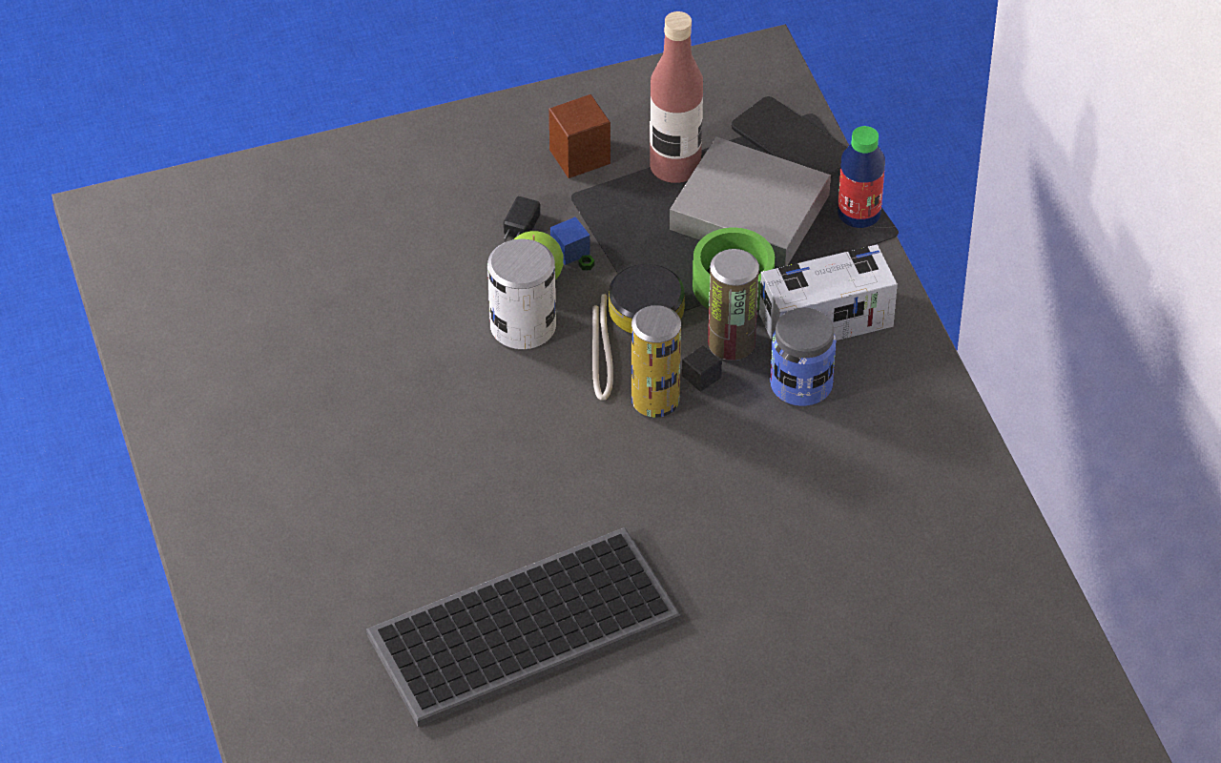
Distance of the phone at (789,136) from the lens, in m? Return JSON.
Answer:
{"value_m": 3.96}
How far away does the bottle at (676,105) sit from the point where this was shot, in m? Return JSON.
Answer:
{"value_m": 3.83}
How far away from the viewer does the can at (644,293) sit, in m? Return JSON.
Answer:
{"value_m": 3.77}
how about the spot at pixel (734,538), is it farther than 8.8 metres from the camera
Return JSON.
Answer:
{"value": false}
